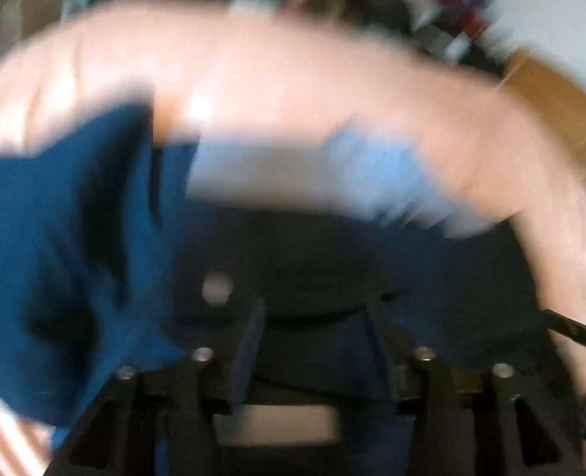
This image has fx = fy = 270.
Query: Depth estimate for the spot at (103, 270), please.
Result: About 0.119 m.
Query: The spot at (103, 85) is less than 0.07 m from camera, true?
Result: Nope.
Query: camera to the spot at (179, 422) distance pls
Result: About 0.050 m.
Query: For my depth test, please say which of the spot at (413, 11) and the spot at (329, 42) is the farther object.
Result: The spot at (413, 11).
